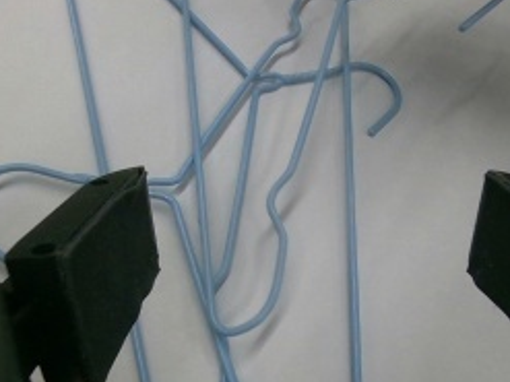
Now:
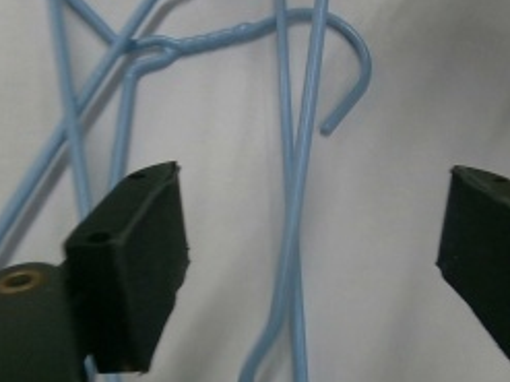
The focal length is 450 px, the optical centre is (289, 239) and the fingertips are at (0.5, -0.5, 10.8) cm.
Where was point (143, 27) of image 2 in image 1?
[264, 67]
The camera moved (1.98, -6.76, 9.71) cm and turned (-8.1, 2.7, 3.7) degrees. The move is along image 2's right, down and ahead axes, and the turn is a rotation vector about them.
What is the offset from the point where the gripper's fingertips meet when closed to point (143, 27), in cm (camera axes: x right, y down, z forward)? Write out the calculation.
Same point in image 1: (264, 67)
Lens distortion: small
Without the rotation = (264, 67) rotated by (8.1, -2.7, -3.7) degrees = (226, -9)
Parallax in x = 226 - 143 = 83 px
Pixels from centre = 226 - 289 = -63 px
Depth = (focal length * move right - pixels from centre * move ahead) / parallax = (450 * 1.98 - (-63) * 9.71) / 83 = (891 - (-611.73)) / 83 = 1502.73 / 83 = 18.1 cm
Right of the camera = (x - centre x) * depth / focal length = (143 - 289) * 18.1 / 450 = -5.9 cm
Down from the camera = (y - centre y) * depth / focal length = (27 - 239) * 18.1 / 450 = -8.5 cm
From the fingertips = (right, down, depth) - fingertips = (-5.9, -8.5, 18.1) - (0.5, -0.5, 10.8) = (-6.4, -8.0, 7.3) cm
Is that point where the fingertips would close? no
